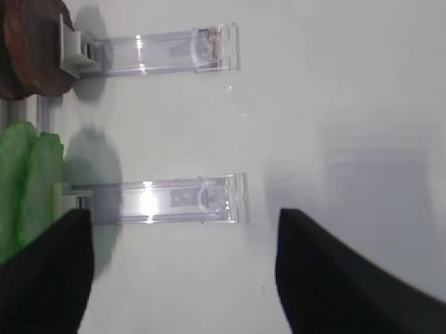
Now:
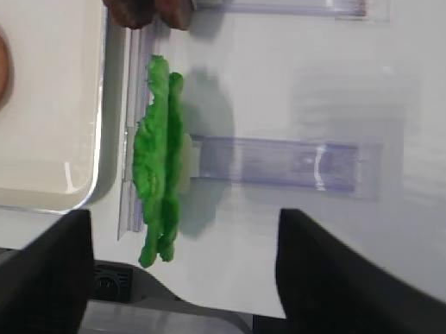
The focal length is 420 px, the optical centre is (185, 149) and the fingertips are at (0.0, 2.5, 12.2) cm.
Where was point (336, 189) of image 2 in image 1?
[212, 217]
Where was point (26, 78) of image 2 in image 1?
out of view
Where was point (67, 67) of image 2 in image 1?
out of view
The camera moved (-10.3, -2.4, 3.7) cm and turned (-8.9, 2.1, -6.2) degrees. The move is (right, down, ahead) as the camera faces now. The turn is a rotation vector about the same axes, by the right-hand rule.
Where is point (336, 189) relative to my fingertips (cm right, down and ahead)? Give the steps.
Match in image 1: (212, 217)
Lens distortion: small
Corrected for the turn = (212, 217) rotated by (8.9, -2.1, 6.2) degrees = (192, 153)
Parallax in x = 192 - 336 = -144 px
Pixels from centre = 192 - 185 = 7 px
Depth = (focal length * move right - pixels from centre * move ahead) / parallax = (420 * (-10.3) - 7 * 3.7) / (-144) = (-4326 - 25.9) / (-144) = -4351.9 / (-144) = 30.2 cm
Right of the camera = (x - centre x) * depth / focal length = (336 - 185) * 30.2 / 420 = 10.9 cm
Down from the camera = (y - centre y) * depth / focal length = (189 - 149) * 30.2 / 420 = 2.9 cm
From the fingertips = (right, down, depth) - fingertips = (10.9, 2.9, 30.2) - (0.0, 2.5, 12.2) = (10.9, 0.4, 18.0) cm
Between the fingers? no
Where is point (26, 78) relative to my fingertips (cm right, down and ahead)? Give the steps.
Match in image 1: out of view, so can't triangulate
Depth ~ 33.3 cm
Right of the camera = (x - centre x) * depth / focal length = (26 - 185) * 33.3 / 420 = -12.6 cm
Down from the camera = (y - centre y) * depth / focal length = (78 - 149) * 33.3 / 420 = -5.6 cm
From the fingertips = (right, down, depth) - fingertips = (-12.6, -5.6, 33.3) - (0.0, 2.5, 12.2) = (-12.6, -8.1, 21.1) cm
Between the fingers? no
